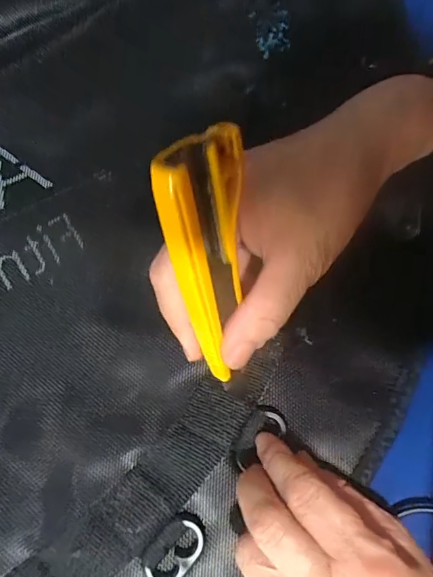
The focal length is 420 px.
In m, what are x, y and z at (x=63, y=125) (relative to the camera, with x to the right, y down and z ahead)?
(-0.141, -0.151, 0.390)

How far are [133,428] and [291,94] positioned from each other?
268 millimetres

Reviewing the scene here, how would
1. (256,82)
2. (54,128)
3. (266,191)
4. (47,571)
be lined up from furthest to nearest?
(54,128) > (256,82) > (47,571) > (266,191)

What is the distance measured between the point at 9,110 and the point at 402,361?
389mm

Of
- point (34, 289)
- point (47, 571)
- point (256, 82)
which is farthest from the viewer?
point (256, 82)

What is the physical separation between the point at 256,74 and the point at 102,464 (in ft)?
0.989

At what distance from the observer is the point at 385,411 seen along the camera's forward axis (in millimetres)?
272

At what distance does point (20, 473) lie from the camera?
25.3cm

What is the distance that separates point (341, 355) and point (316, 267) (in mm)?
113

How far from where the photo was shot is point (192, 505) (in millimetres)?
253

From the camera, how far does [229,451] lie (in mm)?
261

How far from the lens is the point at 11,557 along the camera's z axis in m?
0.242

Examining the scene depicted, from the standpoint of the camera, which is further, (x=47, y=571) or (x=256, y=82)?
(x=256, y=82)

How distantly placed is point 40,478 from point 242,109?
0.300 m

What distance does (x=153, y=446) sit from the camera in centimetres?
26.4

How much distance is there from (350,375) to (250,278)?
0.395ft

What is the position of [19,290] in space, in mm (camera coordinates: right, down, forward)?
(-133, 1, 285)

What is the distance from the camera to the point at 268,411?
266mm

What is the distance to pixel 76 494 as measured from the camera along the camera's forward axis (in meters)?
0.250

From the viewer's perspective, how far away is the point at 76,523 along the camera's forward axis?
0.245 m

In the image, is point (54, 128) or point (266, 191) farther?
point (54, 128)

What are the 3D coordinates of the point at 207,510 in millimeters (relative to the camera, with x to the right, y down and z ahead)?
(-5, 132, 252)

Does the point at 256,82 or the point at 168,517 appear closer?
the point at 168,517
